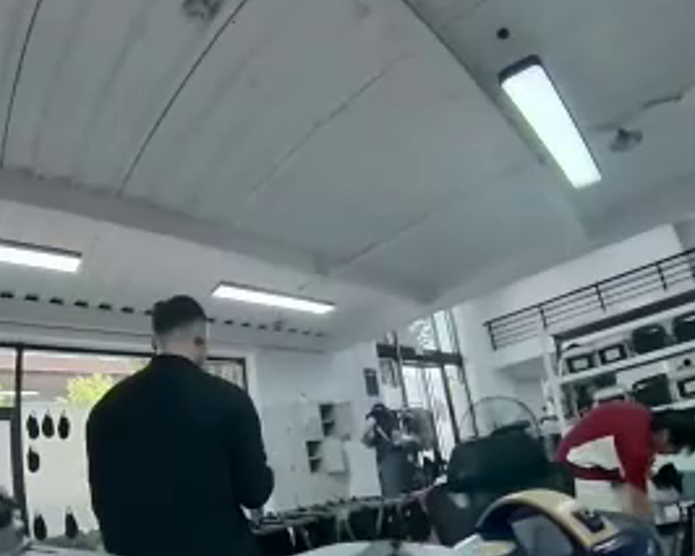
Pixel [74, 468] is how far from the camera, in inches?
About 124.1 inches
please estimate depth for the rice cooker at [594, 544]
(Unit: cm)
About 25.2 centimeters
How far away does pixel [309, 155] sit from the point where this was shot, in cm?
About 238.3 centimeters
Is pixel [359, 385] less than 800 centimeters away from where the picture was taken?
Yes
